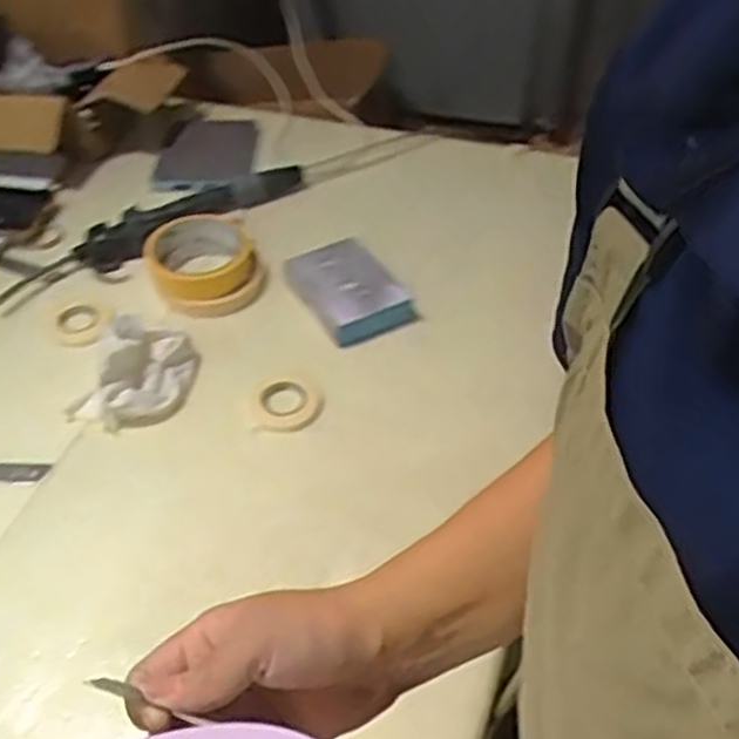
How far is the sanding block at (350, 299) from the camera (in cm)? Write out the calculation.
Opposite edges: (316, 248), (385, 333)
Real size: about 9.2 cm
Size in the image = sqrt((385 - 316)^2 + (333 - 248)^2) = 109 px
Focal length: about 850 px
Distance from the camera = focal length * real size / size in the image = 850 * 9.2 / 109 = 71.7 cm
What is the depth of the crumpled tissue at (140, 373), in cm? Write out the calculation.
Opposite edges: (163, 329), (109, 432)
Real size: about 9.1 cm
Size in the image = sqrt((163 - 109)^2 + (432 - 329)^2) = 116 px
Distance from the camera = focal length * real size / size in the image = 850 * 9.1 / 116 = 66.7 cm
